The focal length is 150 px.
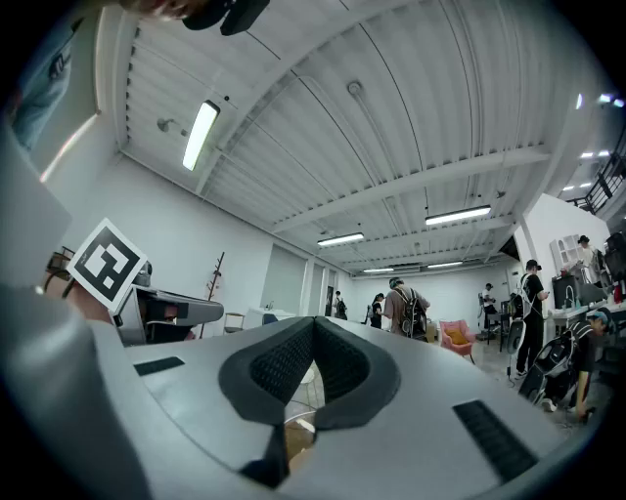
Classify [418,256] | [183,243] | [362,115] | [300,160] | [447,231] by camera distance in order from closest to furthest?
[362,115] < [300,160] < [183,243] < [447,231] < [418,256]

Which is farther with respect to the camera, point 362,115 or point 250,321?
point 250,321

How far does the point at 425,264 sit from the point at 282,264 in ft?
14.874

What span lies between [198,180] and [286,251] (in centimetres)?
280.9

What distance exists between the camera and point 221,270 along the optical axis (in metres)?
2.669

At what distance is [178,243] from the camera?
6.982ft

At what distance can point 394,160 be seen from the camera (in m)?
1.591

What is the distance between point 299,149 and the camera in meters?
1.674

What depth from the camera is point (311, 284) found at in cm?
480.6

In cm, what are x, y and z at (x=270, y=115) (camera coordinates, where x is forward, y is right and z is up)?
(126.4, -48.4, 139.5)

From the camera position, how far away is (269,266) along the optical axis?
12.031 ft

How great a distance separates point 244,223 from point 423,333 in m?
3.842

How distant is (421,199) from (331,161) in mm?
1632

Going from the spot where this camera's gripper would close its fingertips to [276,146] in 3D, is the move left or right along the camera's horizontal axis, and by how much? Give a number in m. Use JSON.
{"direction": "left", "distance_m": 0.487}

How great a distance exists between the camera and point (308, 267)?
15.746ft

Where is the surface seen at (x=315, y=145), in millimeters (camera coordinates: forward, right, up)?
(1589, 5, 1200)

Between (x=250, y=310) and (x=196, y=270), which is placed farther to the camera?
(x=250, y=310)

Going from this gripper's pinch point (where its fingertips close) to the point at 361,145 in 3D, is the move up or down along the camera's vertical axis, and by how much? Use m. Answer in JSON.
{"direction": "up", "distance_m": 1.205}

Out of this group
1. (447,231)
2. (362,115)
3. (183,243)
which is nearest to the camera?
(362,115)

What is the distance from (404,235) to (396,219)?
0.761 metres

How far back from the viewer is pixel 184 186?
2132 mm

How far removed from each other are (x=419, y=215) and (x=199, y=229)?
169.65 inches

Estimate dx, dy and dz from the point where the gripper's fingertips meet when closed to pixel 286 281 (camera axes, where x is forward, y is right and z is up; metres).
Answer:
(3.913, -0.804, -1.006)

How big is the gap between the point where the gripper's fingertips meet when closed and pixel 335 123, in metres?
1.808

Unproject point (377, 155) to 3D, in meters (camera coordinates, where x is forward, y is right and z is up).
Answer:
(1.590, 0.767, 1.095)

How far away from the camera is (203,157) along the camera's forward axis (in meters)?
1.777

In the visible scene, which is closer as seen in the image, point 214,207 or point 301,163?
point 301,163
